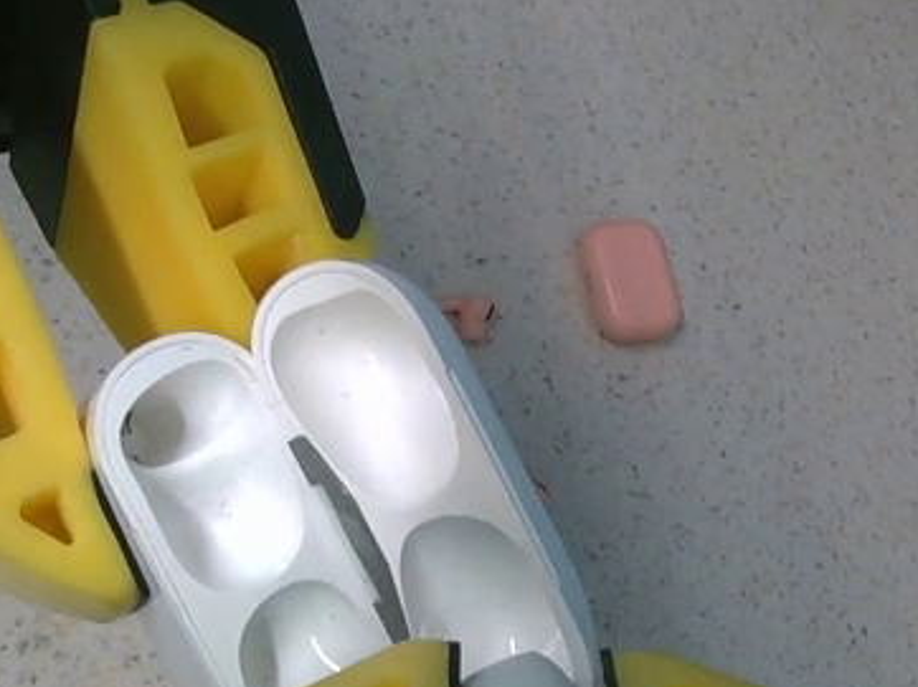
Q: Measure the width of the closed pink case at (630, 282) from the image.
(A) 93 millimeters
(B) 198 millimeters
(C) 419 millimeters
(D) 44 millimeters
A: D
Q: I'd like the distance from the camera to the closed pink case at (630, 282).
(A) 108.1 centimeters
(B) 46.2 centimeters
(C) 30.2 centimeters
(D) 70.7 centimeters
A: B
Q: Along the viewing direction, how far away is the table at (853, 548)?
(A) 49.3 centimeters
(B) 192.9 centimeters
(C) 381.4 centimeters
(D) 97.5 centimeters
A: A
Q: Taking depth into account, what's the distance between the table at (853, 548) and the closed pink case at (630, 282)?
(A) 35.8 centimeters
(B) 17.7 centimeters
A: B
